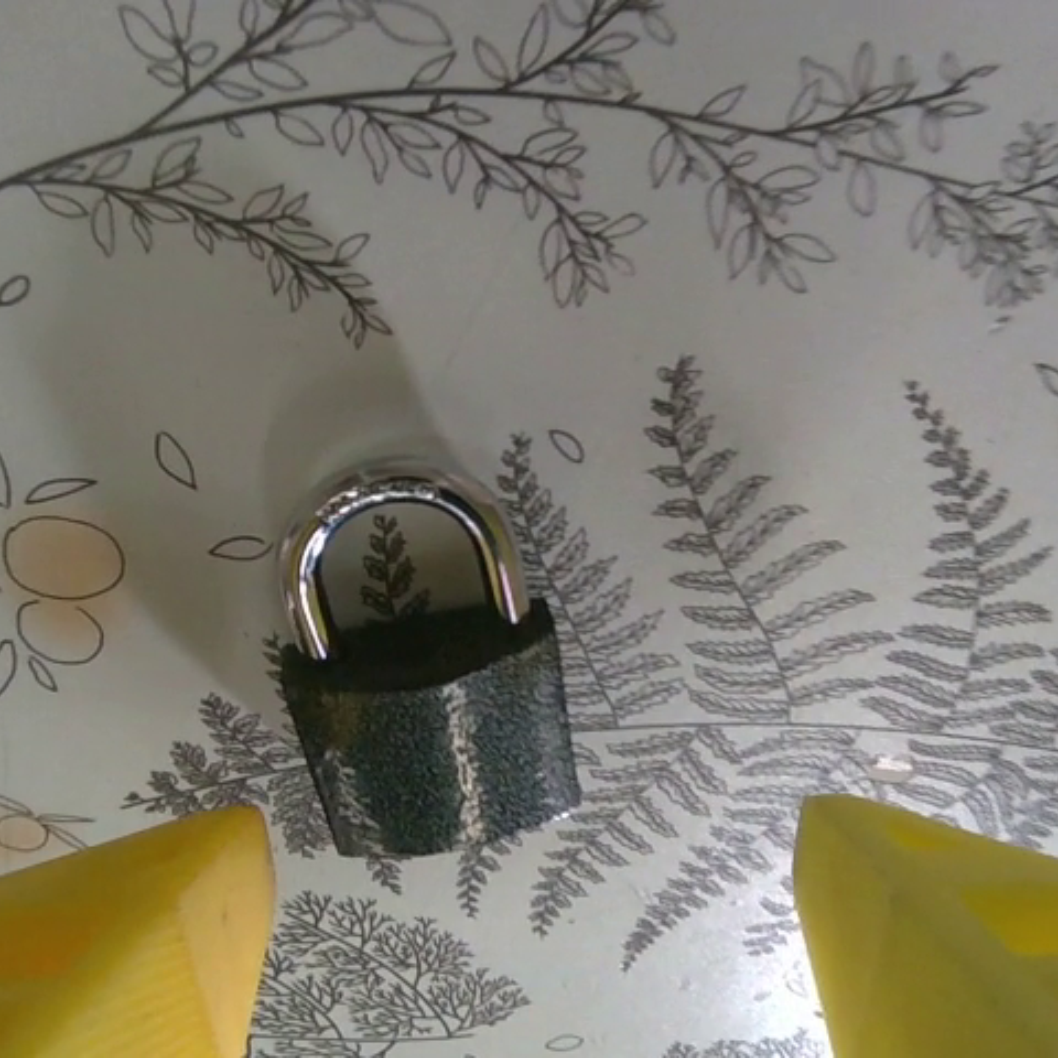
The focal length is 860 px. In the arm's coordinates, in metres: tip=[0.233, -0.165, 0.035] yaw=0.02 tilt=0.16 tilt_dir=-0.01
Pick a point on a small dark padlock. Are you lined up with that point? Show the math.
Small dark padlock: at (435, 739)
Going straight down, the gripper lands at: (523, 791)
Error right in the picture ≈ -0.010 m
Error up in the picture ≈ 0.009 m
Picture right, in the arm's axes = (cos(yaw), sin(yaw)) = (cos(0.02), sin(0.02)) = (1.000, 0.020)
Picture up, in the arm's axes = (-sin(yaw), cos(yaw)) = (-0.020, 1.000)
Move = error right × picture right + error up × picture up = -0.010 × (1.000, 0.020) + 0.009 × (-0.020, 1.000) = (-0.010, 0.009) m
New position = tip + move = (0.233, -0.165) + (-0.010, 0.009) = (0.223, -0.156) m
Length of the move = √((-0.010)² + 0.009²) = 0.013 m
Lined up (within 0.02 m)? 0.013 < 0.02, so yes
